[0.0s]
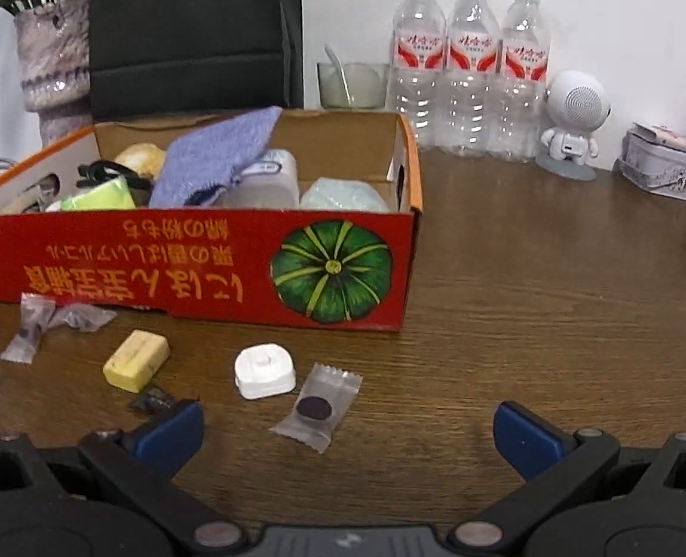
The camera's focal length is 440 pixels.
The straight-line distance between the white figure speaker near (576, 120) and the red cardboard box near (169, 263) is 476 mm.
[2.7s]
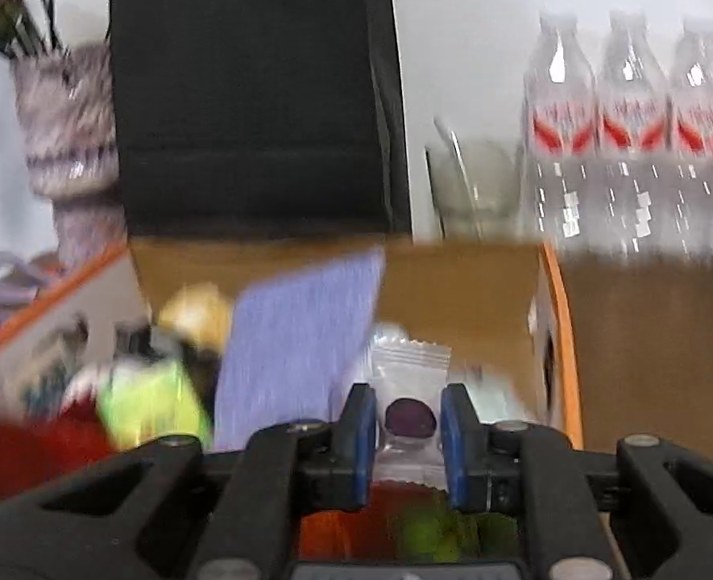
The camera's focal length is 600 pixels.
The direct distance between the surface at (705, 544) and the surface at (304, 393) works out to 216 mm.
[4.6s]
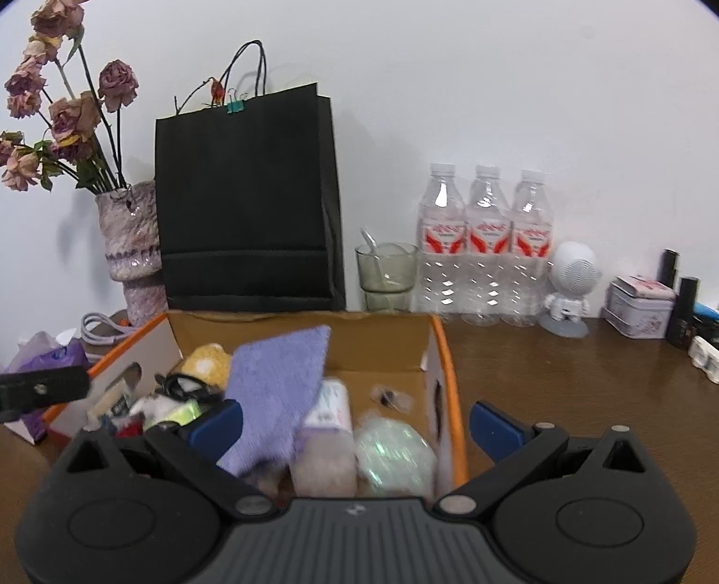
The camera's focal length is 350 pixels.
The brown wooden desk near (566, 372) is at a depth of 360 mm.
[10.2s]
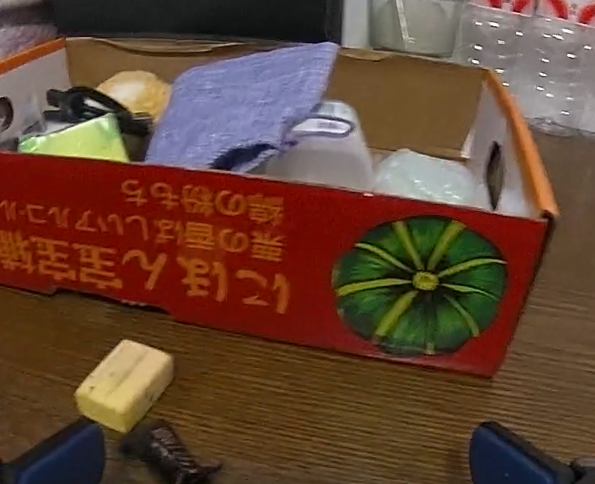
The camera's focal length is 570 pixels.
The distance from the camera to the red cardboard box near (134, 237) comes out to 207 mm.
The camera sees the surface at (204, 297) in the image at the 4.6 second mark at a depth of 459 mm.
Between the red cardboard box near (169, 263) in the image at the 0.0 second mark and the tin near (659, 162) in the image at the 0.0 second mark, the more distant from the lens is the tin.
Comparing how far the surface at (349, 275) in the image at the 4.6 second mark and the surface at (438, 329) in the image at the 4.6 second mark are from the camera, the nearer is the surface at (438, 329) in the image at the 4.6 second mark.
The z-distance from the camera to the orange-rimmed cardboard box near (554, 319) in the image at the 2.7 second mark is 297 mm.
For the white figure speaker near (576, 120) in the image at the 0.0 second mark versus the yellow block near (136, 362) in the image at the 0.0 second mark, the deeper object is the white figure speaker.
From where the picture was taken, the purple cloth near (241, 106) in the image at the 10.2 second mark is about 270 mm away.
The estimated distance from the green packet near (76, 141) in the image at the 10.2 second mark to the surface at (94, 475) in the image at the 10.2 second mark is 183 mm.
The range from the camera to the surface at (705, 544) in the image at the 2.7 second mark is 55 mm.
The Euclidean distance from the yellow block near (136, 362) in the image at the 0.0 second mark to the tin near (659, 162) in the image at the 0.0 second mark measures 591 mm.
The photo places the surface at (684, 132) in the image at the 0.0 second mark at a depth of 487 mm.
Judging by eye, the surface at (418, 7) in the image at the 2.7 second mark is 506 mm from the camera.
